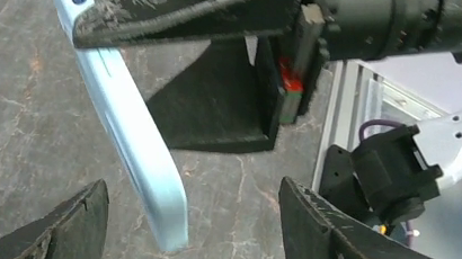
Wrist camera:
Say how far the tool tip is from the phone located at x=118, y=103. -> 39 millimeters
